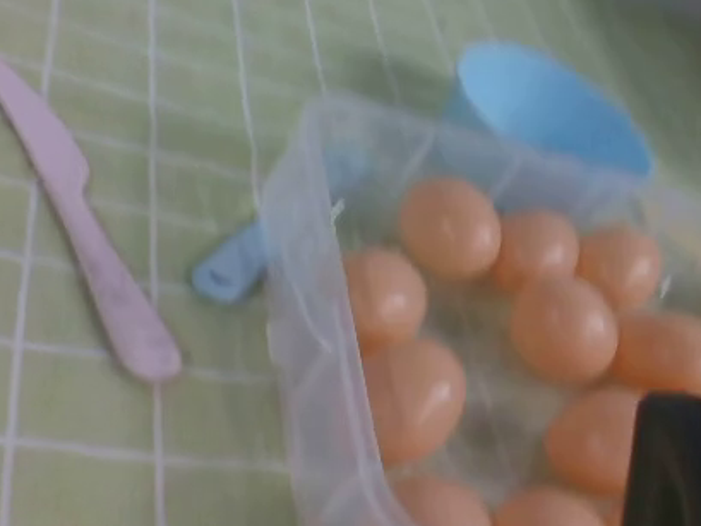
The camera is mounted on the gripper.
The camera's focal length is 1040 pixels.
which is nearer, pixel (302, 204) or pixel (631, 281)
=> pixel (302, 204)
which is nearer, pixel (323, 401) or pixel (71, 62)
=> pixel (323, 401)
which is nearer, the box near (309, 256) or pixel (415, 149)
=> box near (309, 256)
Depth of pixel (480, 376) from the viewer? (Unit: centimetres)
=> 41.5
Estimate the real-world distance between the box near (309, 256) and pixel (415, 149). (Unit: centimetres)
=> 10.0
